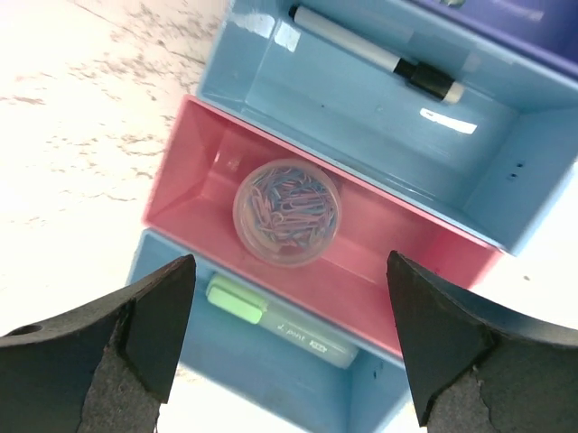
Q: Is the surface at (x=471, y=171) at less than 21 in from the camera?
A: Yes.
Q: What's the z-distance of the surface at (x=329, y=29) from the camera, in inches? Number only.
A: 8.1
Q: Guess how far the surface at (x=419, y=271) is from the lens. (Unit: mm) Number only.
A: 118
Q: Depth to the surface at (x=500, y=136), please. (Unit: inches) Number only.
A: 8.3
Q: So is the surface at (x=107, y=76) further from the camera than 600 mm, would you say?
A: No.
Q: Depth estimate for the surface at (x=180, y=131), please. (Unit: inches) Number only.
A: 7.0
